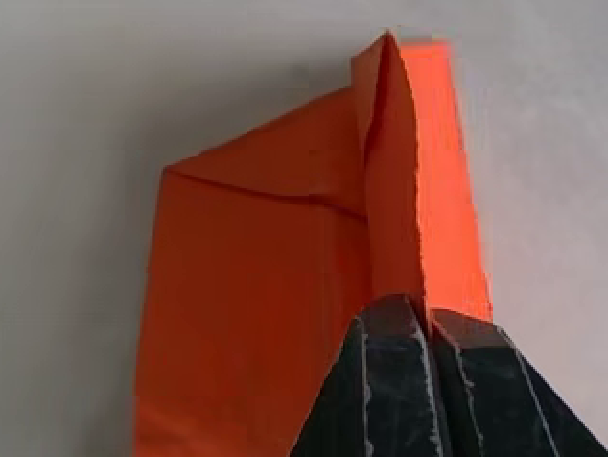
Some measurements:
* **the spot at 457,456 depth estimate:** 0.07m
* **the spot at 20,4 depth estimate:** 0.16m
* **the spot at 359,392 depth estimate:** 0.07m
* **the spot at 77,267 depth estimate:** 0.13m
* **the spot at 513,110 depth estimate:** 0.20m
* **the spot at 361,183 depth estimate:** 0.15m
